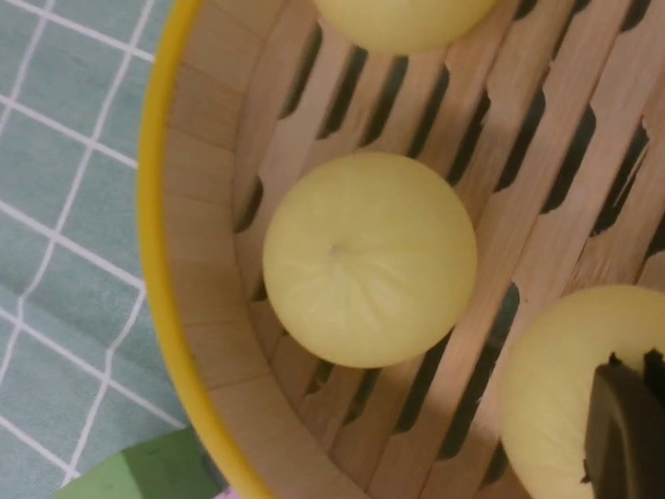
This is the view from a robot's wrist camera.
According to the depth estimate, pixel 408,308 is 0.141 metres from the camera.
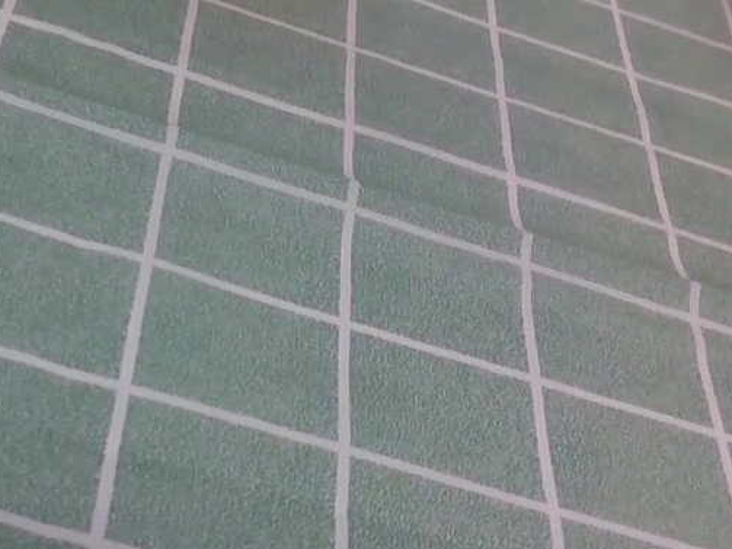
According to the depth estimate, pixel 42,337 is 0.267 metres from the camera.
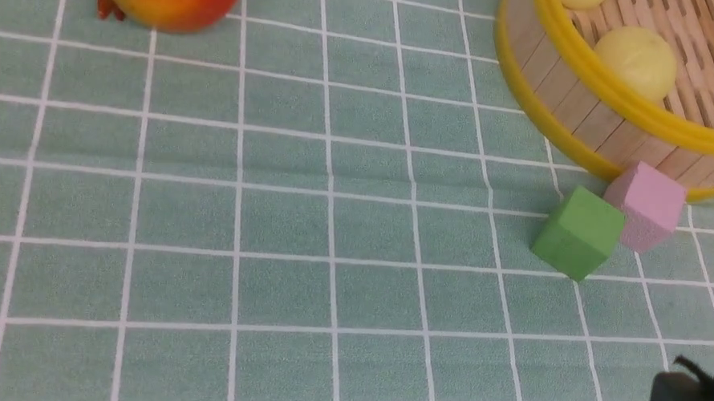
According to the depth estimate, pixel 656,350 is 0.413 metres from the camera.
